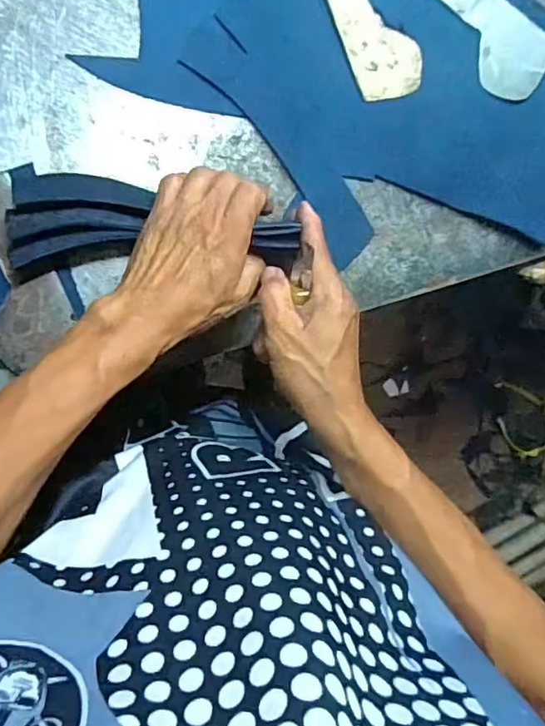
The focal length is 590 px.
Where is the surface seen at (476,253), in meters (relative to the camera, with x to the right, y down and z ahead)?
(0.170, -0.093, 0.495)

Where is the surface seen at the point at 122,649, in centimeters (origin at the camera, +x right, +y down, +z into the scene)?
(-6.9, 13.1, 27.4)

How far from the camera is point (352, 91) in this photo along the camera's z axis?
1.518ft

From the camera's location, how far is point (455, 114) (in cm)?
48.1

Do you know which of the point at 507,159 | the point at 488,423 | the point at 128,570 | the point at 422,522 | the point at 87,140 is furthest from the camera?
the point at 488,423

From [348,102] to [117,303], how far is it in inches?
9.83

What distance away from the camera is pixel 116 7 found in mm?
430

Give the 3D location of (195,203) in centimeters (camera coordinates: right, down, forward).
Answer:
(-5.3, -11.1, 40.0)

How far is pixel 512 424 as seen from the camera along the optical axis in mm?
1538

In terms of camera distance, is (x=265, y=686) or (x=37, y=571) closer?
(x=265, y=686)

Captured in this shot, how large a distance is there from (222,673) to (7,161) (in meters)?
0.38

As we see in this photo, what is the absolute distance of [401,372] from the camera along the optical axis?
57.58 inches

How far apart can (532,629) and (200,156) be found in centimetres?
39.5

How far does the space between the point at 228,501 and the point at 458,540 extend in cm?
14.8

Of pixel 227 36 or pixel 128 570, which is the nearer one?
pixel 128 570

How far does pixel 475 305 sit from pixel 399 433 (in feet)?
1.21

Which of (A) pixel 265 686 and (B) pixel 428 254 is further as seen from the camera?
(B) pixel 428 254

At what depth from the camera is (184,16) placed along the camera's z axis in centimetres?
43.5

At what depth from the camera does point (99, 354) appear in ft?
1.18

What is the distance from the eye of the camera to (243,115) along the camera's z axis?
1.490ft

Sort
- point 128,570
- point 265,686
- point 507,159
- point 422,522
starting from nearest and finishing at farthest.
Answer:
1. point 265,686
2. point 128,570
3. point 422,522
4. point 507,159

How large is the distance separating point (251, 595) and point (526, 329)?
1393mm

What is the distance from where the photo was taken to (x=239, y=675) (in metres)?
0.25
